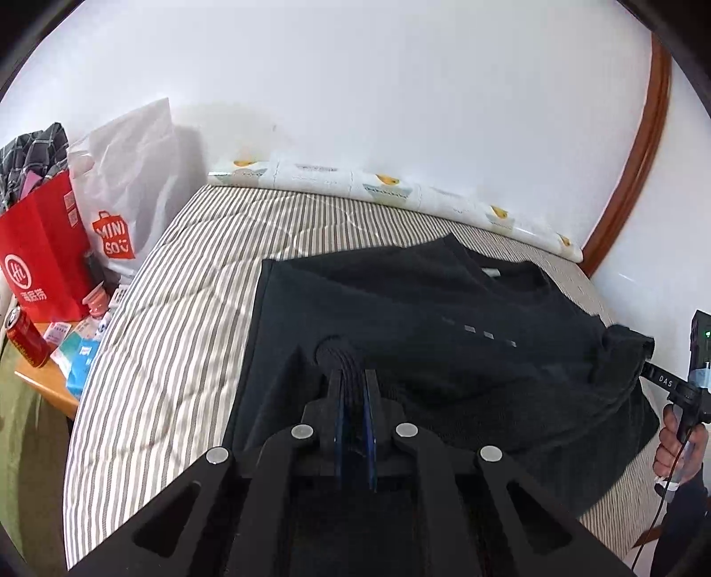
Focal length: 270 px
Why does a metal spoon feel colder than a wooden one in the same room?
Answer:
Metal conducts heat away from your hand faster than wood does.
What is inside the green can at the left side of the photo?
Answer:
The can is red, not green, and its contents can't be seen.
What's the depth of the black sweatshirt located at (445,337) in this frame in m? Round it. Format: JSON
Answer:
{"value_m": 0.22}
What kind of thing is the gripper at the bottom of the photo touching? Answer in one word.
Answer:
Clothing
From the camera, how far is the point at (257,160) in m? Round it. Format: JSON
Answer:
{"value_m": 0.41}
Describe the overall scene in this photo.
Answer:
A dark garment is spread out on a striped, quilted surface next to a white wall, with a black gripper reaching in from the bottom. Shopping bags and small items, including a red can, are at the left. At the right, a hand holds another black device that meets the fabric.
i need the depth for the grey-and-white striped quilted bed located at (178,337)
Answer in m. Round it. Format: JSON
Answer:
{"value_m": 0.20}
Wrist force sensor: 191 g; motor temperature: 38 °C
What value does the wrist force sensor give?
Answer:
The wrist force sensor reads 191 g.
